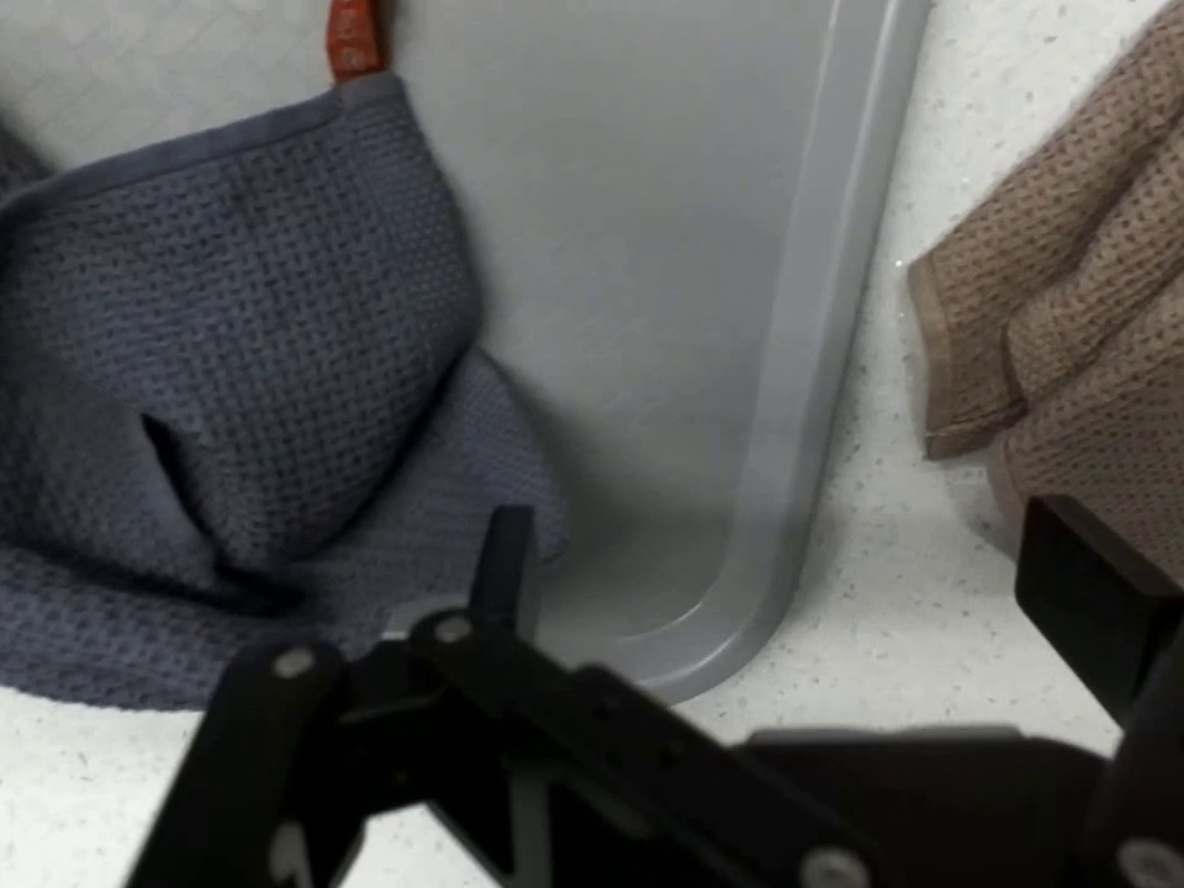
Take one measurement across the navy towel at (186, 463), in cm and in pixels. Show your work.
Actual size ≈ 14.3 cm
Endpoints: (182, 137), (190, 709)
Size in the image = sqrt((190 - 182)^2 + (709 - 137)^2) = 572 px
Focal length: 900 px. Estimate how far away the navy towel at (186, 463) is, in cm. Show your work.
Distance from the camera = focal length * actual size / size in the image = 900 * 14.3 / 572 = 22.5 cm
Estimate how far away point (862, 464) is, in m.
0.298
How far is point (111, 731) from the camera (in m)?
0.308
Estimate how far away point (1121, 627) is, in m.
0.129
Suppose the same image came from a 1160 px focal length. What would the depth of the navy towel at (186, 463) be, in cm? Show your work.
Distance from the camera = focal length * actual size / size in the image = 1160 * 14.3 / 572 = 29.0 cm
